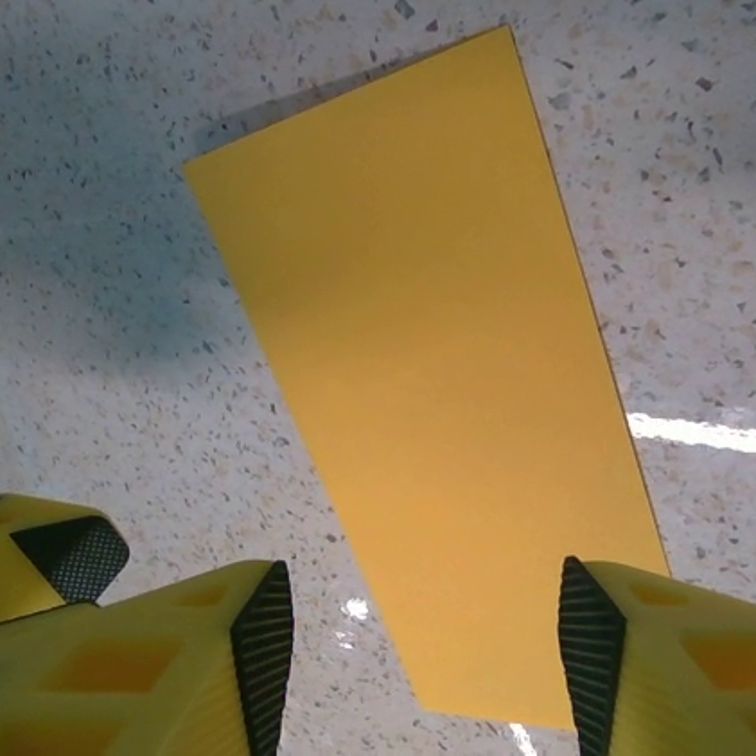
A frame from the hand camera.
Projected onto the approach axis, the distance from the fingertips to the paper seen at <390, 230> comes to 10.0 cm.
